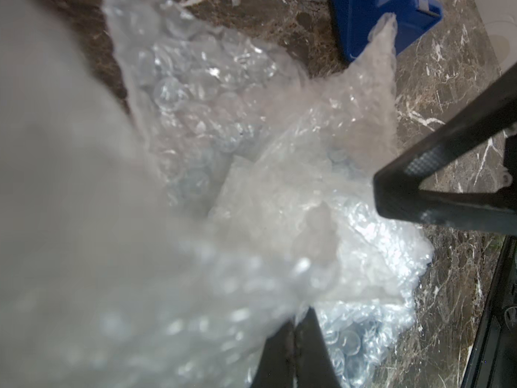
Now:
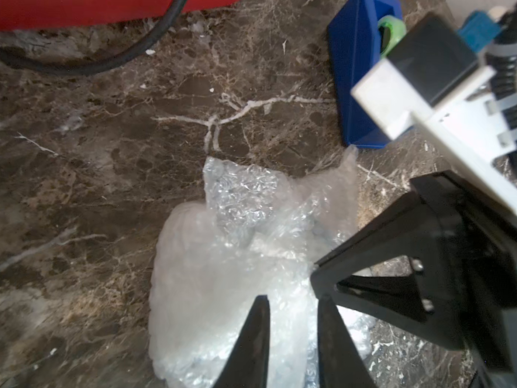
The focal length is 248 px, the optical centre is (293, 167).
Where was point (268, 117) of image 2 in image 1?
[239, 11]
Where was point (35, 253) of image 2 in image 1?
out of view
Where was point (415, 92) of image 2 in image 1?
out of view
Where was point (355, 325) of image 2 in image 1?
[402, 280]
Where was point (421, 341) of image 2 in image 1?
[437, 286]
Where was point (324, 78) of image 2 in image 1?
out of view
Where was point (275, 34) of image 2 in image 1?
out of view
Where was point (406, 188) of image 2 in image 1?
[412, 117]
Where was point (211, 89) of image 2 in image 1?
out of view
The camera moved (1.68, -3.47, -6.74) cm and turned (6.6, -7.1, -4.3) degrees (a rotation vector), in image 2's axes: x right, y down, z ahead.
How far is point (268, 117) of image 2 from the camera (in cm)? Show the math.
In image 1: (239, 11)
Lens distortion: small, but non-square pixels can throw off triangulation
Depth by eye ≈ 25.1 cm
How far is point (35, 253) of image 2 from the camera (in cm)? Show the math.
In image 1: out of view, so can't triangulate
Depth by eye ≈ 15.6 cm
